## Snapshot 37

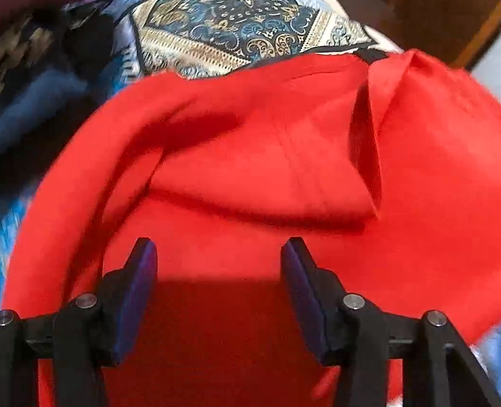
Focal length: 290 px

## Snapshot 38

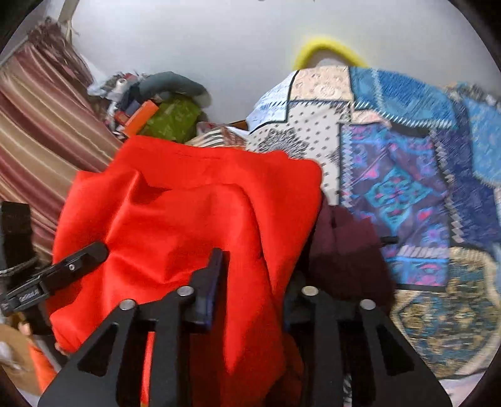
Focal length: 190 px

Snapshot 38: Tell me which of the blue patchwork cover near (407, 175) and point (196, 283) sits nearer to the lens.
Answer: Point (196, 283)
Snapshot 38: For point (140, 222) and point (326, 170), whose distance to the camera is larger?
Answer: Point (326, 170)
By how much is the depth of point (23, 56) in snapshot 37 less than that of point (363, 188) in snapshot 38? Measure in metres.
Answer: 0.114 metres
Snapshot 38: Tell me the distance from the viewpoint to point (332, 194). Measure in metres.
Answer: Roughly 0.256 metres
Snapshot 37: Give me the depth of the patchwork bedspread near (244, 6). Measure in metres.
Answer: Roughly 0.239 metres
